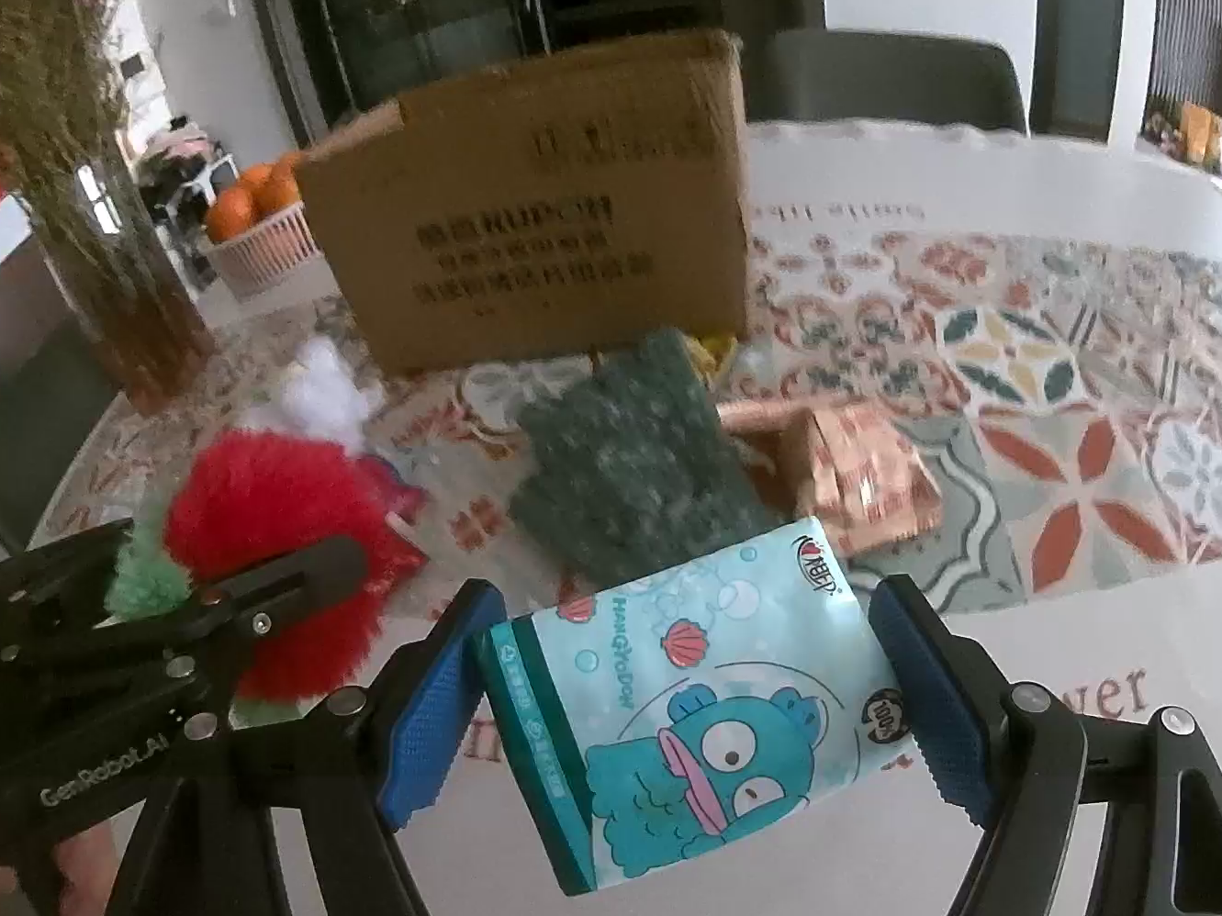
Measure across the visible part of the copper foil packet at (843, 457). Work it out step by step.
True size ≈ 5.9 cm
Edges: (768, 501), (895, 427)
Size in the image = √((895 − 768)² + (501 − 427)²) = 147 px
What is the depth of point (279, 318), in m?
0.430
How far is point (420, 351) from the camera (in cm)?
31.3
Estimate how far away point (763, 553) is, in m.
0.102
